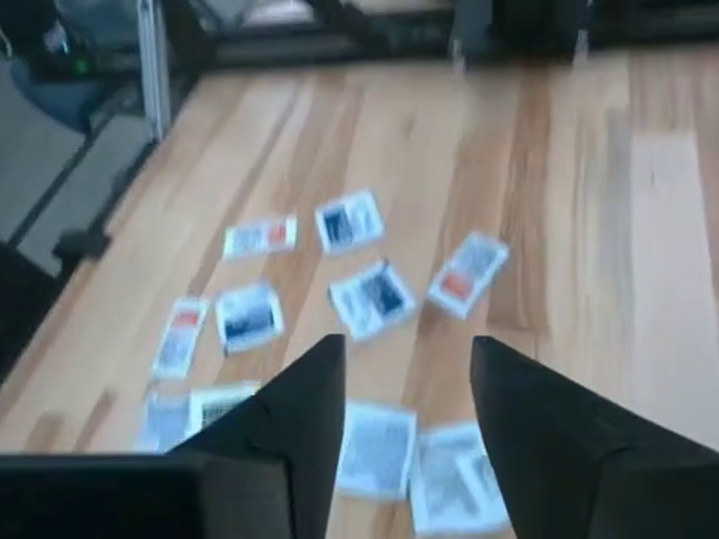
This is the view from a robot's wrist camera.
Operator: Which one is more distant from the lens: point (35, 277) or point (556, 321)?
Robot: point (35, 277)
Operator: the camera and point (15, 32) less than 30 cm apart? True or false?
Robot: False
Operator: please estimate depth for point (202, 261)
Answer in cm. Digits only.
Robot: 40.8
Operator: Say how far point (415, 253) is from point (134, 358). Answer in cm. Digits only.
Robot: 22.7
Operator: depth from camera for point (134, 358)
Answer in cm. Digits only.
Robot: 36.9
Operator: what depth is point (375, 180) at
Answer in cm. Digits only.
Robot: 41.4
Operator: the depth at point (415, 253) (cm)? Digits only.
Robot: 36.2
Operator: Any idea how far point (556, 321) is from point (35, 277) (cm)? Digits only.
Robot: 43.0
